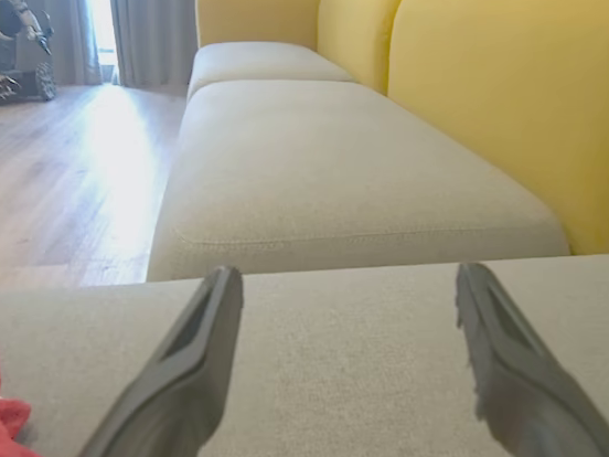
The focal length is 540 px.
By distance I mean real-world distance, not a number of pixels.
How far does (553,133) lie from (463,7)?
1.538ft

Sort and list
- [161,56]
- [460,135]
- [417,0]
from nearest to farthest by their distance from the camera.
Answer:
[460,135]
[417,0]
[161,56]

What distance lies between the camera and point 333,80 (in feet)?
5.788

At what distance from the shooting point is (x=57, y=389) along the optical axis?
344 mm

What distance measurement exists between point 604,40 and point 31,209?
5.057 ft

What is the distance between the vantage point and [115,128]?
2562mm

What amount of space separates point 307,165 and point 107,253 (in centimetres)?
75.4

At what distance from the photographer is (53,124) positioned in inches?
103.05

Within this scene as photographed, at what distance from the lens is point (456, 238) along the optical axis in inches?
27.08

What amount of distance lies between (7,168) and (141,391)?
2.192 metres

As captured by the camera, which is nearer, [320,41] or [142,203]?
[142,203]

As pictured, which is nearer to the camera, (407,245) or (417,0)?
(407,245)

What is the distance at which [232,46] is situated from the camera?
2.421m

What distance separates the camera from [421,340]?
0.377m

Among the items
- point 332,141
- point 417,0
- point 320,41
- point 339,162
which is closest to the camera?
point 339,162

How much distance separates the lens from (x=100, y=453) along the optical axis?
69 millimetres

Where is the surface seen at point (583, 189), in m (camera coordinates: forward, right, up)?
(0.742, 0.398, 0.056)

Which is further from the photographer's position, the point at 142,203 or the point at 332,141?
the point at 142,203

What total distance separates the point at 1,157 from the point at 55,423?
6.804 feet

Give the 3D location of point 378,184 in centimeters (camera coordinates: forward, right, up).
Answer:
(75.1, 10.5, 6.1)

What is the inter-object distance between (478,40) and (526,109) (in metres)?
0.249

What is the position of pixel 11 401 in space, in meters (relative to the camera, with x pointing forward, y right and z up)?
(0.309, -0.163, -0.096)

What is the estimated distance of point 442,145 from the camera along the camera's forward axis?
986 millimetres
